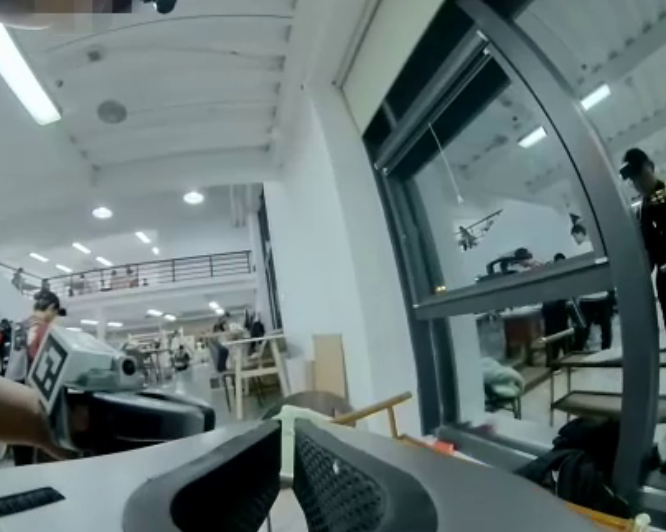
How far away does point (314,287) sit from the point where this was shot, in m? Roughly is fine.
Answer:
1.80
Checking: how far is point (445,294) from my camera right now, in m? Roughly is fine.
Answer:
1.05
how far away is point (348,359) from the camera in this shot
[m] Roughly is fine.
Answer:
1.31
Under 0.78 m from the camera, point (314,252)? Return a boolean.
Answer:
False
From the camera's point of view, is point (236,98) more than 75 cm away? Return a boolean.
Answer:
True
